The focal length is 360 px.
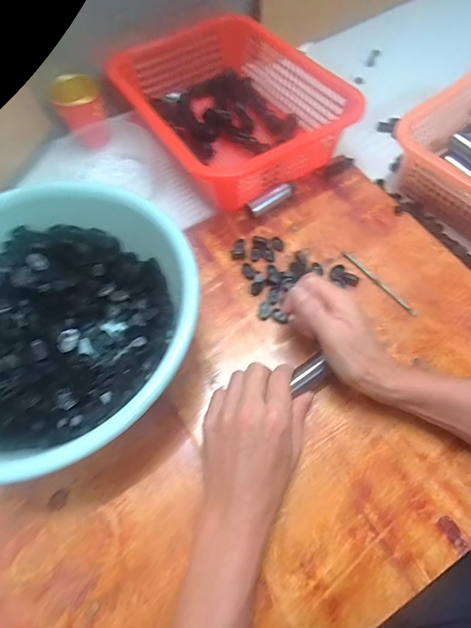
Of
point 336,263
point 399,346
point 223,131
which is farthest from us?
point 223,131

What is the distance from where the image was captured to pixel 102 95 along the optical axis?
563 mm

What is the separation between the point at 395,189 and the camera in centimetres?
52.7

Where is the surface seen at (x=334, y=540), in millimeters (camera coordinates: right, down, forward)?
(89, 204, 327)

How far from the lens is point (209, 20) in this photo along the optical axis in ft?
1.904

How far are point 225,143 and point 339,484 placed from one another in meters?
0.472

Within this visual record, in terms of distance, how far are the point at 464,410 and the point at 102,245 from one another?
414 millimetres

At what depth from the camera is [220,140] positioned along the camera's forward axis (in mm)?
540

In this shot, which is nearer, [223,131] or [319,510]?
[319,510]

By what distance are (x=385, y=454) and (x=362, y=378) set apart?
87 millimetres

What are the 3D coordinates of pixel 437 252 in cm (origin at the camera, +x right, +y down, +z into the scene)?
(25.7, -7.9, 46.1)

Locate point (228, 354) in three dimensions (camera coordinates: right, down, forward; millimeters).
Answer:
(-8, 46, 409)

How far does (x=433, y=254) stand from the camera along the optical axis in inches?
18.11

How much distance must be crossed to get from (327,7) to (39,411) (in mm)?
1186

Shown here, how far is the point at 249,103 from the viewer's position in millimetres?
583

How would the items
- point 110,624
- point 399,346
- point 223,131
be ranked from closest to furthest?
point 110,624
point 399,346
point 223,131

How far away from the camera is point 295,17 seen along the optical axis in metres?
1.019

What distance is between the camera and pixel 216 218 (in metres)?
0.500

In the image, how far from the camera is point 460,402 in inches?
12.64

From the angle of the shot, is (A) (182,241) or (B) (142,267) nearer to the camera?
(A) (182,241)

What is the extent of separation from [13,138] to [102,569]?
59.0cm

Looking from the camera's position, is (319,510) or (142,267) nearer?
(319,510)

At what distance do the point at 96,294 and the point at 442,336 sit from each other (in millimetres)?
399
